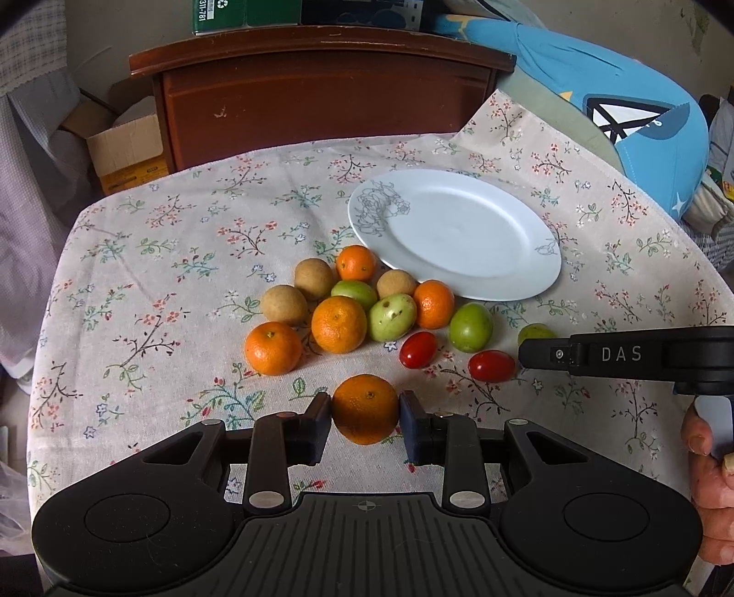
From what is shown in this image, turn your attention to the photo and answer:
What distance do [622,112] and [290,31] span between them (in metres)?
0.375

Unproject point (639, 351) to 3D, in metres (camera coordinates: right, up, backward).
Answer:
(0.108, -0.013, -0.104)

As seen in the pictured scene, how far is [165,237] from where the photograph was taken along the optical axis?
27.5 centimetres

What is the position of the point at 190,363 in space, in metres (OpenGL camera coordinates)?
(-0.114, -0.030, -0.198)

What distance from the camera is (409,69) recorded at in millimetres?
353

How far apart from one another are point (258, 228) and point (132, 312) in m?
0.133

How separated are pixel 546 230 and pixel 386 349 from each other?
0.226 meters

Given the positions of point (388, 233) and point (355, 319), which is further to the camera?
point (388, 233)

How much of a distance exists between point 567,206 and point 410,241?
0.244 meters

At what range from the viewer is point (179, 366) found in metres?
0.195

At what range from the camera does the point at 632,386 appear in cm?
20.9

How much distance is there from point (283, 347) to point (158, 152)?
17.17 inches

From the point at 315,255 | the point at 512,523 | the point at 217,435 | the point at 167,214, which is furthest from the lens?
the point at 167,214

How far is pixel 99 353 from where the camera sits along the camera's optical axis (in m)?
0.189

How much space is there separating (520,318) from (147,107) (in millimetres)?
695

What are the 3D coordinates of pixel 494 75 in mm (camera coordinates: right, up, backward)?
(190, 363, -395)

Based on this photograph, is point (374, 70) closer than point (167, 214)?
No

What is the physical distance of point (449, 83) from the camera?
0.385 m

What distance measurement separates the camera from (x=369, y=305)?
0.224 metres

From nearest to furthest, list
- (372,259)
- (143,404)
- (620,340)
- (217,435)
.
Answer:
(217,435) → (620,340) → (143,404) → (372,259)

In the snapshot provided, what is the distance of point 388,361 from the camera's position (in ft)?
0.700

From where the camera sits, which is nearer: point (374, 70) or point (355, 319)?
point (355, 319)

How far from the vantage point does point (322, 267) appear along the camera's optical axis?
23.3 centimetres
